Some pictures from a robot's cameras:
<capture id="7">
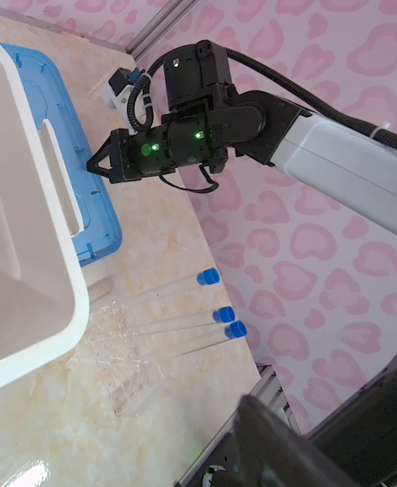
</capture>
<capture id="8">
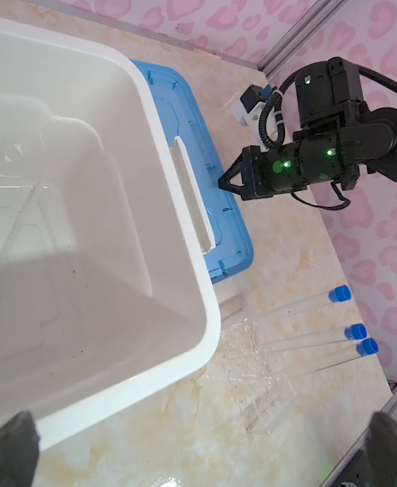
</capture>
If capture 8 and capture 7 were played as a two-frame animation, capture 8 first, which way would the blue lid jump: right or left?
left

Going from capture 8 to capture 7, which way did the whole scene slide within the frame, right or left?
left

